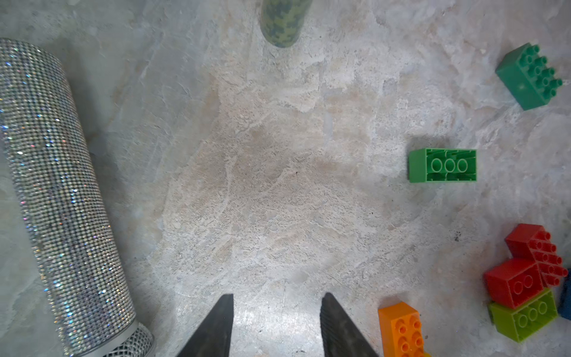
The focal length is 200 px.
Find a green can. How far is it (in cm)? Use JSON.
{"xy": [282, 21], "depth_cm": 16.0}
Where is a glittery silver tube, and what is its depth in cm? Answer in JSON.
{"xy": [55, 185], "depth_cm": 12.4}
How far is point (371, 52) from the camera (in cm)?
20.7
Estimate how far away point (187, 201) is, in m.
0.170
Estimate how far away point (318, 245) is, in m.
0.192
